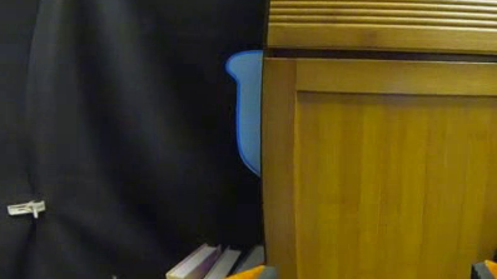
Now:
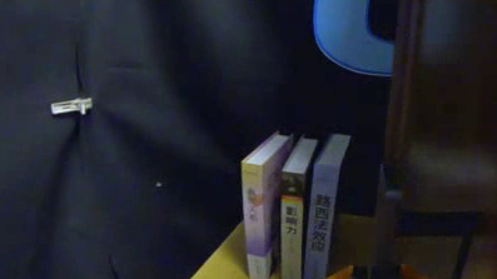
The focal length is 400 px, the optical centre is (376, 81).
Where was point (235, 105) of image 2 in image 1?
[175, 214]
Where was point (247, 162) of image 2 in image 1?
[172, 273]
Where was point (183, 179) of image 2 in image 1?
[135, 277]
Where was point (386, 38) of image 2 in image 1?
hidden
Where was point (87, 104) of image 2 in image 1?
[40, 207]
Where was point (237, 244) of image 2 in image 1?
out of view
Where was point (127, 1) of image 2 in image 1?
[68, 112]
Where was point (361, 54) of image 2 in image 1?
hidden
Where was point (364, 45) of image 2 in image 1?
hidden
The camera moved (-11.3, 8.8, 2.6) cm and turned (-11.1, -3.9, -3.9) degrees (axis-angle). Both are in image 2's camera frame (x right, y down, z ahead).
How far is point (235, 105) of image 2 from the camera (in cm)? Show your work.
In image 1: (175, 214)
Lens distortion: too large to triangulate
Estimated depth ≈ 82.7 cm
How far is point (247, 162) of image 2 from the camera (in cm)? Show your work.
In image 1: (172, 273)
Lens distortion: too large to triangulate
Estimated depth ≈ 52.4 cm
